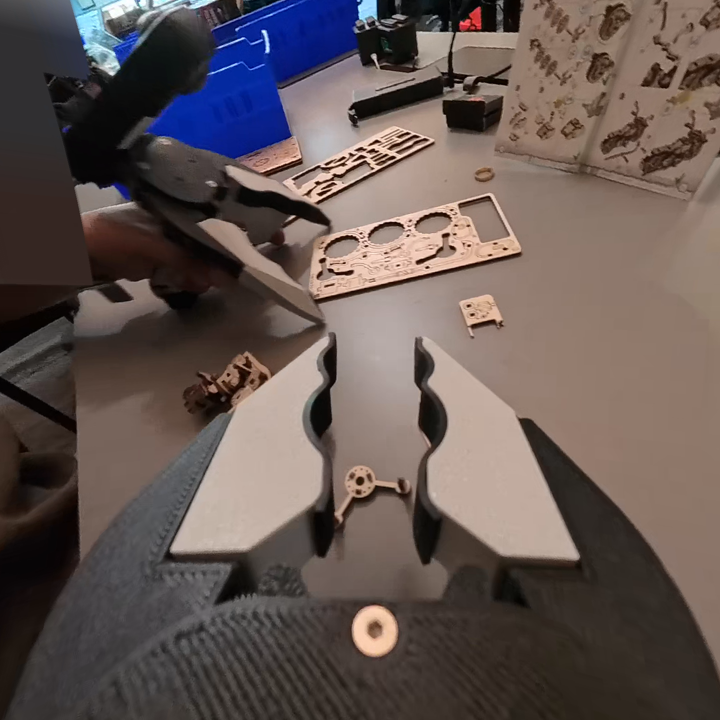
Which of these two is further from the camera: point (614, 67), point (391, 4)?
Point (391, 4).
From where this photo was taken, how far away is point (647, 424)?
6.6 inches.
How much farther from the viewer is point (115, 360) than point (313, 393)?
8.8 inches.
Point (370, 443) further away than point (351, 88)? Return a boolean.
False
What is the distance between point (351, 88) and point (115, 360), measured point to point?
24.1 inches.
